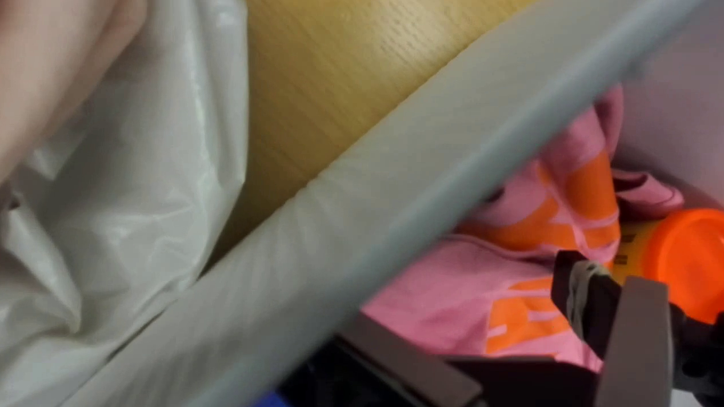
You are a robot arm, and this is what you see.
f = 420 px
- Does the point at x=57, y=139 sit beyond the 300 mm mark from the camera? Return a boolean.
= false
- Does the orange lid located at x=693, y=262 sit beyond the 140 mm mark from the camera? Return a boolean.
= true
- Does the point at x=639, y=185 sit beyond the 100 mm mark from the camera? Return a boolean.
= true
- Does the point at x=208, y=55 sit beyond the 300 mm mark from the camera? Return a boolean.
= false
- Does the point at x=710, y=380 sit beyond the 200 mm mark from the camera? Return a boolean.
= false
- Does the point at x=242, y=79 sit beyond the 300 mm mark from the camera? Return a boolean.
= false
